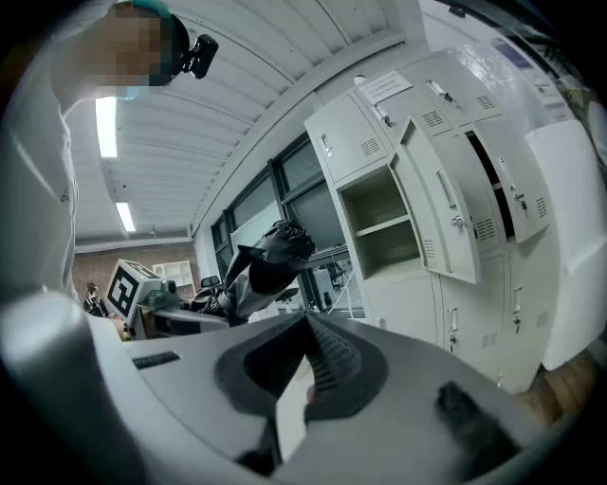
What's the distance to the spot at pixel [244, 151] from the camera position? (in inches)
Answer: 70.4
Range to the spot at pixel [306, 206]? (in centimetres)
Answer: 172.3
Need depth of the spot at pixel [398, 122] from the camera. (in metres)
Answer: 0.419
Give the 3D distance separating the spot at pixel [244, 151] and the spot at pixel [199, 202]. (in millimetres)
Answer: 1847
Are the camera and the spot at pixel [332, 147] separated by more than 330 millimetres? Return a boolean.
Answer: True
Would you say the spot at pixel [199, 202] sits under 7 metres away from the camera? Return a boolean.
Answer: True
